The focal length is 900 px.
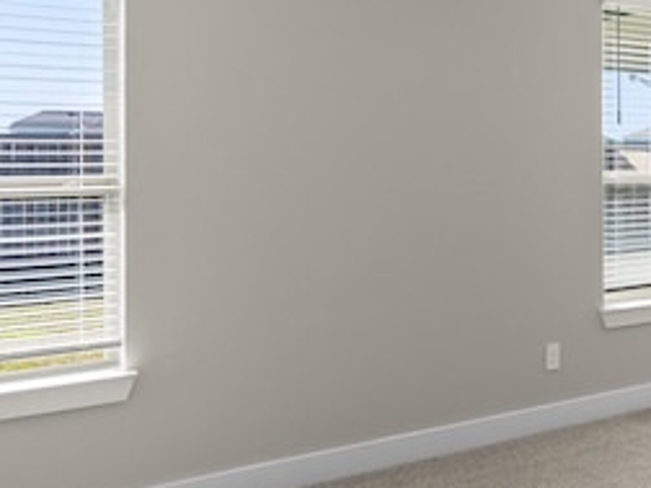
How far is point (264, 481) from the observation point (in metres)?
3.75

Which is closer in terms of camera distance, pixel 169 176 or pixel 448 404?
pixel 169 176

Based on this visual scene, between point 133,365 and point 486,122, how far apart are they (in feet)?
6.31

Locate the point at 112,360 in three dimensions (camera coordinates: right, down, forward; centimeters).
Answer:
(-77, 42, 349)

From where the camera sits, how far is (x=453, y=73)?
409cm

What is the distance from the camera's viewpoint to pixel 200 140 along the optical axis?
354 cm

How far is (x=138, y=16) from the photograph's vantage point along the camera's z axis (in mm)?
3409

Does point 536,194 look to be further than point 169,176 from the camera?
Yes

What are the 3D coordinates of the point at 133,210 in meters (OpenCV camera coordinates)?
(-0.70, -0.13, 3.44)

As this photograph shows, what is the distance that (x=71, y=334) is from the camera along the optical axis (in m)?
3.43

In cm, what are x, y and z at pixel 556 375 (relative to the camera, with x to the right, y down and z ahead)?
(117, 66, 448)

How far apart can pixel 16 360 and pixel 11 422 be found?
0.21m

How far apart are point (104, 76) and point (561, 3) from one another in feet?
7.52

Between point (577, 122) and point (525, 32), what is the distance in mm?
550

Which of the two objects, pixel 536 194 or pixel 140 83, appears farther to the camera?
pixel 536 194

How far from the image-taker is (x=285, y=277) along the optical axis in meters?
3.76

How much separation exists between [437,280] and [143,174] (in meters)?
1.43

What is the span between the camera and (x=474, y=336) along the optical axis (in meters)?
4.24

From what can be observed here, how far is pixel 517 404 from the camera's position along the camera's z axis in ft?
14.4

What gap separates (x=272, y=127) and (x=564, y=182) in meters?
1.61

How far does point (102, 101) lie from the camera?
342 centimetres
